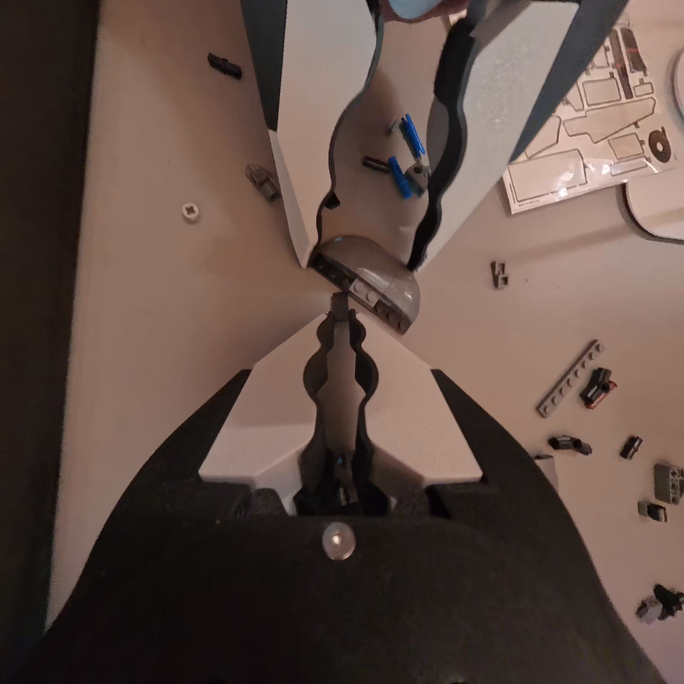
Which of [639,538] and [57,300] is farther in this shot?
[639,538]

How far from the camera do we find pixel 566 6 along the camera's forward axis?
77 mm

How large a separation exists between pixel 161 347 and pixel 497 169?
16.5cm

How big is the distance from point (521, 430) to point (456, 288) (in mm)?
95

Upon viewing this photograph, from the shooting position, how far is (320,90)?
0.087 meters

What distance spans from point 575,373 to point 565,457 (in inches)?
2.07

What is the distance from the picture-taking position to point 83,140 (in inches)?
5.45

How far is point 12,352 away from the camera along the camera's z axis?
0.114 meters

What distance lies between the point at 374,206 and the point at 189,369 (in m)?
0.134

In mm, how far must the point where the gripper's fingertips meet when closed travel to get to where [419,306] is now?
45

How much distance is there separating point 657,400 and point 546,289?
0.111 m

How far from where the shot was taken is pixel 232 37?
156mm

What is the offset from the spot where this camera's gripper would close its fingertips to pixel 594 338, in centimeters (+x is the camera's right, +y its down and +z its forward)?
(16.5, 1.3, 3.6)

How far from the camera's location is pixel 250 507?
6.1 centimetres

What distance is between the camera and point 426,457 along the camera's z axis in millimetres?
68

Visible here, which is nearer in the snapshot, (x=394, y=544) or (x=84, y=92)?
(x=394, y=544)

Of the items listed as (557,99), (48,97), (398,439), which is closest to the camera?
(398,439)

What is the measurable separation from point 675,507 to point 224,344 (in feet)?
0.999

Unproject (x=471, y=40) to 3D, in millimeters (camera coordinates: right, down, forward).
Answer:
(38, -88, 84)

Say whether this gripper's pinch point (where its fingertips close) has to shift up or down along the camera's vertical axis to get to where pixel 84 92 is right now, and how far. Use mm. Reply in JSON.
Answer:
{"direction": "up", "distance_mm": 102}

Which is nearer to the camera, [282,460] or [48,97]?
[282,460]

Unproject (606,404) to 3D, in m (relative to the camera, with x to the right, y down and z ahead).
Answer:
(0.172, 0.041, 0.186)

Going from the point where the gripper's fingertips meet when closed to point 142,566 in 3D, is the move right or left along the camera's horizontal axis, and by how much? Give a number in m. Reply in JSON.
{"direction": "left", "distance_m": 0.035}

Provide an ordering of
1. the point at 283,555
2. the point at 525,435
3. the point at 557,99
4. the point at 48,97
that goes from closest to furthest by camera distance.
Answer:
the point at 283,555, the point at 557,99, the point at 48,97, the point at 525,435

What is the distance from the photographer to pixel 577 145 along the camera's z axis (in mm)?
191

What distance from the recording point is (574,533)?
0.054m

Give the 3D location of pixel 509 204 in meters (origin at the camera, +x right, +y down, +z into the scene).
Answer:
(0.105, -0.086, 0.179)
